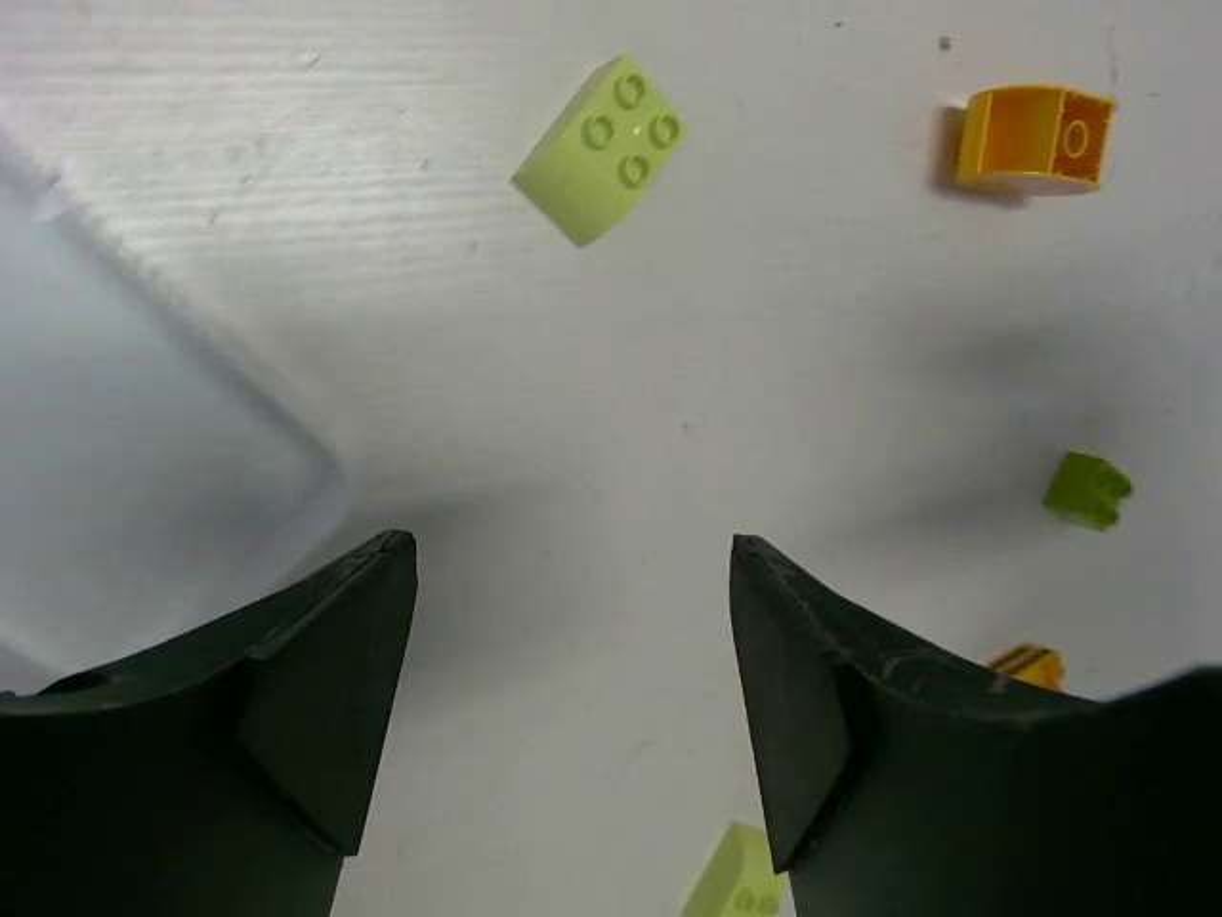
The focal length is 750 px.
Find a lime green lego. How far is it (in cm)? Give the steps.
Location: (617, 134)
Edge pixels: (550, 218), (654, 88)
Apparent span = √((654 - 550)² + (218 - 88)²) = 166 px
Real span ≈ 5.0 cm
Depth = focal length × real span / apparent span = 750 × 5.0 / 166 = 22.6 cm
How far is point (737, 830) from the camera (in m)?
0.345
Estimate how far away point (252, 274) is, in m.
0.210
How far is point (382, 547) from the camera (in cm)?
13.3
